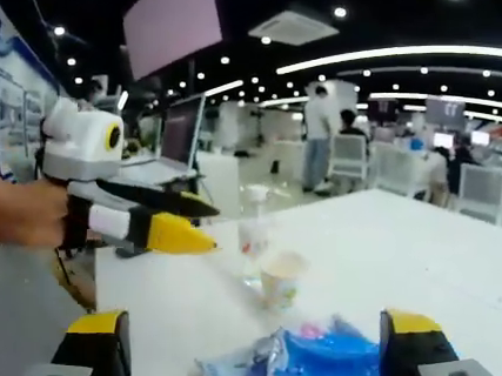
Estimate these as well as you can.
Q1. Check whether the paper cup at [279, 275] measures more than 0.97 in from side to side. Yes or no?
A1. Yes

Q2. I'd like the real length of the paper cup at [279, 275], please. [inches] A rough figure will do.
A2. 4

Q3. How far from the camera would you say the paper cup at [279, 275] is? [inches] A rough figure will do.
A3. 13

